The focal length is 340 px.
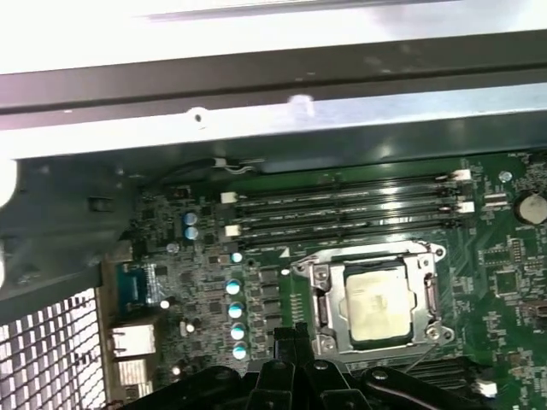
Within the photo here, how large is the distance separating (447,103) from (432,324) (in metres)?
0.188

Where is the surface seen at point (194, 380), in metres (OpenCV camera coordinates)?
(-0.023, 0.052, 0.101)

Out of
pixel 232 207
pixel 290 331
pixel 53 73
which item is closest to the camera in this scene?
pixel 53 73

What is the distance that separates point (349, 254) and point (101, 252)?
147 mm

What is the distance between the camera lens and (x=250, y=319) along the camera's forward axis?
0.222 meters

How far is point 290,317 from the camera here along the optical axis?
0.732ft

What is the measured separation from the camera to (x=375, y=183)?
22.5cm

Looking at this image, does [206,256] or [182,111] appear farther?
[206,256]

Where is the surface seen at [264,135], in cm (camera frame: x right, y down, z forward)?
(-0.2, -1.6, 7.6)

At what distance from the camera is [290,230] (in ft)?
0.733

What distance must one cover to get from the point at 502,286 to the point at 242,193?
18.7 cm

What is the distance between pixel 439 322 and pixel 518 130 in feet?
0.420

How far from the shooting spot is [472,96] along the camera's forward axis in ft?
0.253

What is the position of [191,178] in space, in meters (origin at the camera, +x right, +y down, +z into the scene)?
(-0.051, -0.019, 0.215)

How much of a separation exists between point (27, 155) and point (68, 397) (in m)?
0.131

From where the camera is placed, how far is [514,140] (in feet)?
0.638

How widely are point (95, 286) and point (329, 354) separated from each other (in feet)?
0.486

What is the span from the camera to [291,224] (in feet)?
0.733

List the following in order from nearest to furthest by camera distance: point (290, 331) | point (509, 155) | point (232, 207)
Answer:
point (290, 331) < point (232, 207) < point (509, 155)

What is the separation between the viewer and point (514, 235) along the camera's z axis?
22.9 cm

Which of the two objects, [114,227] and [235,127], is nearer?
[235,127]

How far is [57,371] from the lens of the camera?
5.76 inches

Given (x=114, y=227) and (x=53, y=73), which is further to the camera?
(x=114, y=227)
